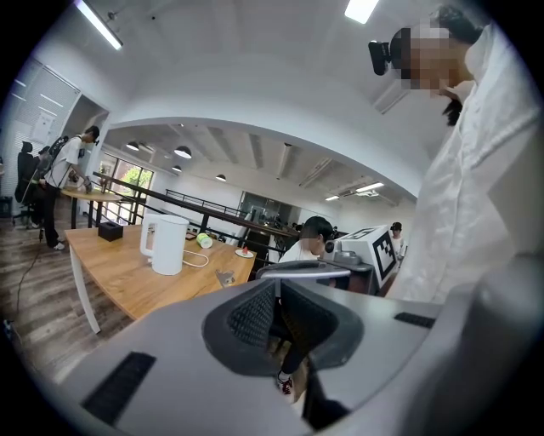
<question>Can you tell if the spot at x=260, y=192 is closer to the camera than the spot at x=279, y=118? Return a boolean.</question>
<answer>false</answer>
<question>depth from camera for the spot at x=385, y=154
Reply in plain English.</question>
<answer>Depth: 1.49 m.</answer>
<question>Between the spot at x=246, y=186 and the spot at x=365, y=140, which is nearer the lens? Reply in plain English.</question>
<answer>The spot at x=365, y=140 is in front.</answer>
